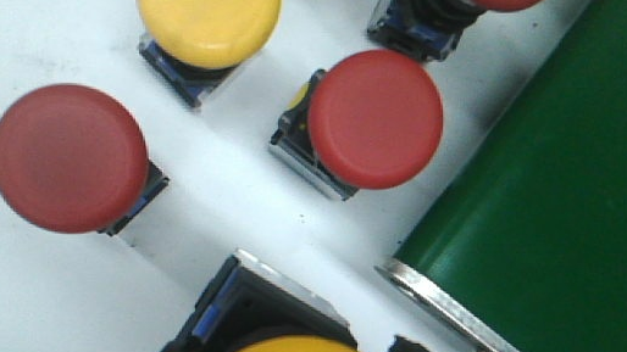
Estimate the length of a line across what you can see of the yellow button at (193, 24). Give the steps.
Actual span ≈ 3.4 cm
Edge pixels: (145, 24), (275, 24)
Apparent span = 275 - 145 = 130 px
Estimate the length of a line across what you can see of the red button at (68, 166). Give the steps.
Actual span ≈ 3.7 cm
Edge pixels: (68, 84), (68, 232)
Apparent span = 232 - 84 = 148 px
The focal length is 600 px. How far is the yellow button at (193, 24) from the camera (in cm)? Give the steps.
Depth = focal length · actual span / apparent span = 600 · 3.4 / 130 = 15.7 cm
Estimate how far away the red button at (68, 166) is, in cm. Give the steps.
Depth = focal length · actual span / apparent span = 600 · 3.7 / 148 = 15.0 cm
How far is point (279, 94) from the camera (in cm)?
23.3
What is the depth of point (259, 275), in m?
0.14
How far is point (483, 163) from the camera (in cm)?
18.1
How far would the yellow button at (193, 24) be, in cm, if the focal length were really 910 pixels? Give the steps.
Depth = focal length · actual span / apparent span = 910 · 3.4 / 130 = 23.8 cm
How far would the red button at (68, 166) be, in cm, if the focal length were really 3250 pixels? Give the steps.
Depth = focal length · actual span / apparent span = 3250 · 3.7 / 148 = 81.2 cm
